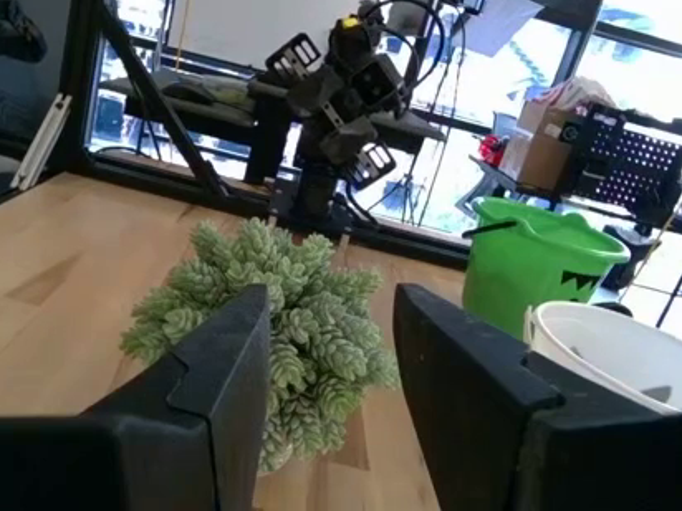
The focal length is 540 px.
Q: How far ahead of the fingertips is the plant, measured along the gripper's pointing direction?
A: 13cm
Q: What is the vertical displacement of the plant from the gripper axis in the tool frame?
A: 11cm down
